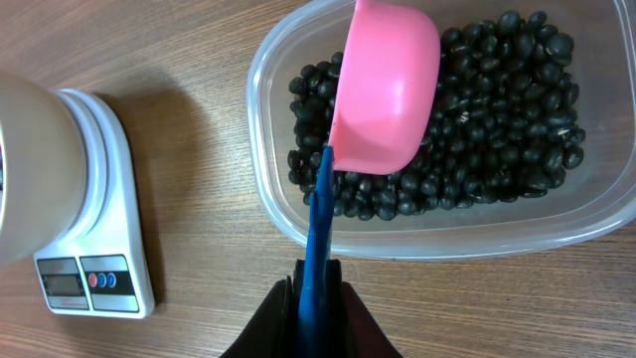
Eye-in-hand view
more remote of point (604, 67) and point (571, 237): point (604, 67)
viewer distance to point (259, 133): 0.16 m
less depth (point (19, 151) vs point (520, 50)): point (520, 50)
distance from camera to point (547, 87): 0.15 m
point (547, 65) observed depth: 0.14 m
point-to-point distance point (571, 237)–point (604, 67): 0.11 m
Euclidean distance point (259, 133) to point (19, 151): 0.17 m
